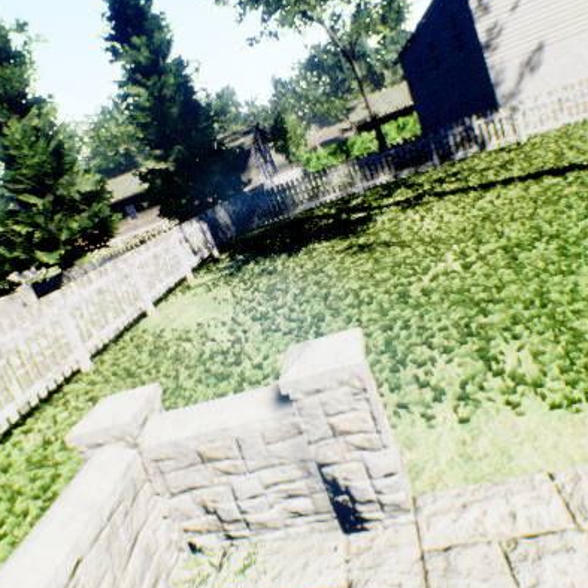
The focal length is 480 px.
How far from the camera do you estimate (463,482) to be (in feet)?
9.78

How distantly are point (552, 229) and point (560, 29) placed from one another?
13267 millimetres

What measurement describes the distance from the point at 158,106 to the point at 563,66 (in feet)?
49.3

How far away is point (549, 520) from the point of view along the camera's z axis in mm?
2512

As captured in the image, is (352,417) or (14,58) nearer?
(352,417)

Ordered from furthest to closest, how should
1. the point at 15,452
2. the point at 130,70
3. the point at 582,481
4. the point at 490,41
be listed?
the point at 130,70
the point at 490,41
the point at 15,452
the point at 582,481

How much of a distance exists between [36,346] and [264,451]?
5.35 meters

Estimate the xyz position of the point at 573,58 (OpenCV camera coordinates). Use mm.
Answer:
(9155, -7828, 15816)

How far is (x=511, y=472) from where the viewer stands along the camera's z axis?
294cm

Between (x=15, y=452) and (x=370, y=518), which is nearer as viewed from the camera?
(x=370, y=518)

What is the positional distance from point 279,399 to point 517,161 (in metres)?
11.4

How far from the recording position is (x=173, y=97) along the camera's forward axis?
20334 mm

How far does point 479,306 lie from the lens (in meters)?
4.94

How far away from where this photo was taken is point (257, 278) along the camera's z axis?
9946mm

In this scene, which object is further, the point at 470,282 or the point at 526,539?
the point at 470,282

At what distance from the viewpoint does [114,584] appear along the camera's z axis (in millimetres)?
2418

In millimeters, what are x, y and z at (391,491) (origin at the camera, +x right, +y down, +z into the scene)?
(500, 1023, 2703)

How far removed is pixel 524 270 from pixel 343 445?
366 centimetres

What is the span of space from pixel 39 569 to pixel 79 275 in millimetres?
21396

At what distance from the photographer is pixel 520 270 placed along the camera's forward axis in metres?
5.40

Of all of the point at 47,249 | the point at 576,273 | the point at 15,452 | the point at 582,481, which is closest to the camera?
the point at 582,481

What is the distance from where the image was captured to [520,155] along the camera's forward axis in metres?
12.7

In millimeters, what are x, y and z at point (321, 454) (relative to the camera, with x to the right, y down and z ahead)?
(133, 839, 2683)
